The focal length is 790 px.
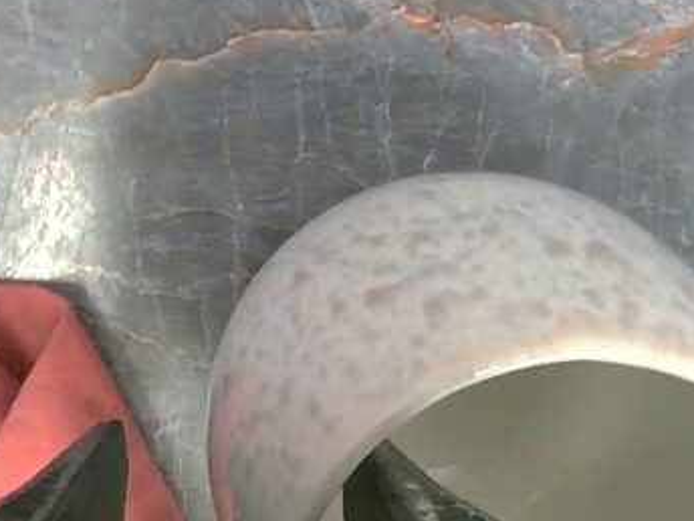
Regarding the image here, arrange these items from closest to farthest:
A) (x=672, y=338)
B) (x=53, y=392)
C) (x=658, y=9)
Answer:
(x=672, y=338)
(x=53, y=392)
(x=658, y=9)

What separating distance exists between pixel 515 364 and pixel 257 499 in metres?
0.04

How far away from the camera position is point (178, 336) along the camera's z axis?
0.590 feet

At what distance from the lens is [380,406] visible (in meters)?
0.09

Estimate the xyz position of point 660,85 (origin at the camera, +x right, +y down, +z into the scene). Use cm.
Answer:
(6.8, -3.8, 18.6)

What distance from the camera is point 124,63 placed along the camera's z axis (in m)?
0.16

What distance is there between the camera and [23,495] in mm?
97

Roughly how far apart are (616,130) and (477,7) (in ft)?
0.14

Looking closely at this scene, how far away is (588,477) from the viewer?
0.529 ft

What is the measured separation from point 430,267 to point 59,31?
0.10m

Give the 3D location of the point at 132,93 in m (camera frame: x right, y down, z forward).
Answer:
(-0.045, -0.035, 0.165)

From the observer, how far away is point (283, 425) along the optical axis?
0.10 m

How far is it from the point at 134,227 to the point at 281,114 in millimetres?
40

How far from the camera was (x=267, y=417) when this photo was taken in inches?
4.19

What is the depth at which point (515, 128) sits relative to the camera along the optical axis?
18.2 centimetres

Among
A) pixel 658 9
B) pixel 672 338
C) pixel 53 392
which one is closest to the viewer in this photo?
pixel 672 338

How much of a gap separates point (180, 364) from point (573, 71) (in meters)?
0.11

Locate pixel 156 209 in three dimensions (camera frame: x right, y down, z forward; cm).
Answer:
(-4.2, -1.1, 17.2)

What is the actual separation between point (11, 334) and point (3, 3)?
0.07 m

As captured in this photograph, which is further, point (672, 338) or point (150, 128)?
point (150, 128)

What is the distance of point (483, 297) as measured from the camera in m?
0.10

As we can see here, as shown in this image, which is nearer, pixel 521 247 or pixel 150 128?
pixel 521 247

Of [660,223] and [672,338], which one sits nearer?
[672,338]
